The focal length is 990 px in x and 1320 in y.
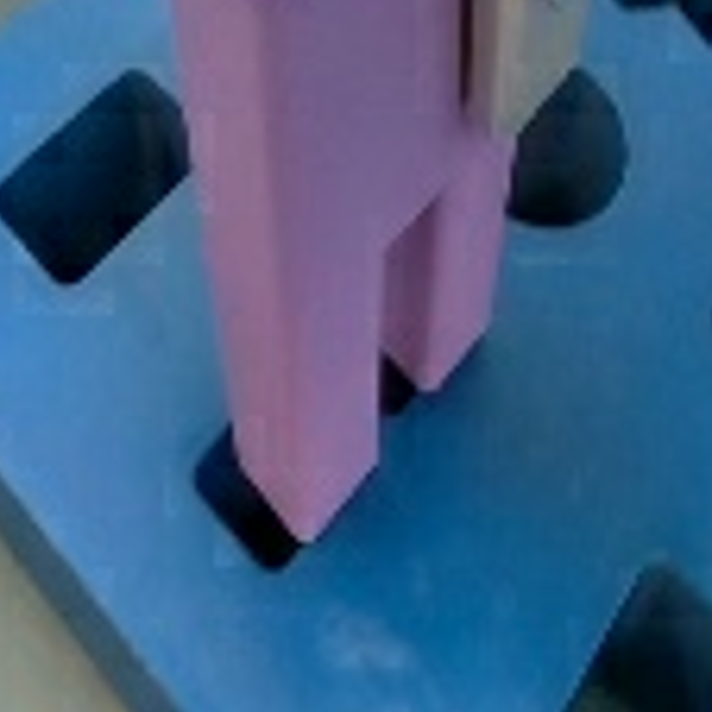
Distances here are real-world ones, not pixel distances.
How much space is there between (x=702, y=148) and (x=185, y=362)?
125 millimetres

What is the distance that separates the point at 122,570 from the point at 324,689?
0.040 m

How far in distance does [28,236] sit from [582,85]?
0.444ft

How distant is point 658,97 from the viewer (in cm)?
23.4

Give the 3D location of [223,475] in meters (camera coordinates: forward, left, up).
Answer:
(0.198, 0.026, -0.017)

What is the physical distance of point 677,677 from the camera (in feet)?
0.664

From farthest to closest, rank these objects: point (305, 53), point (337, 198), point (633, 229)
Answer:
point (633, 229), point (337, 198), point (305, 53)

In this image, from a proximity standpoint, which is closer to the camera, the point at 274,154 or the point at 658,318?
the point at 274,154

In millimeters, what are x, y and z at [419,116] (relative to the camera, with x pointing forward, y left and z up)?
(138, -9, 26)

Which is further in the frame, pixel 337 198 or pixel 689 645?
pixel 689 645

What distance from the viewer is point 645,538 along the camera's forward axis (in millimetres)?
187

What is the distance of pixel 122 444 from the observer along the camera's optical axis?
19.1cm

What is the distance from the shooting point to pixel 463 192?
0.159 meters

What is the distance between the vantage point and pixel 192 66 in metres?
0.121

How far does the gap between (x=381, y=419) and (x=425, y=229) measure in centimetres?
4.1

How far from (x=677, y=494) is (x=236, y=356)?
0.293 feet

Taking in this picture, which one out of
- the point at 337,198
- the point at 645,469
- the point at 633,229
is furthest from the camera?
the point at 633,229

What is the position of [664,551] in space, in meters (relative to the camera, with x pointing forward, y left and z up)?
(0.186, -0.058, -0.027)

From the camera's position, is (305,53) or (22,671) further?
(22,671)

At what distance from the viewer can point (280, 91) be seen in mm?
115

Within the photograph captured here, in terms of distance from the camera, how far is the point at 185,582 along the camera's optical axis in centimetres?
18.1

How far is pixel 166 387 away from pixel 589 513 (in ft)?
0.274

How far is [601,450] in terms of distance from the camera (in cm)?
19.4
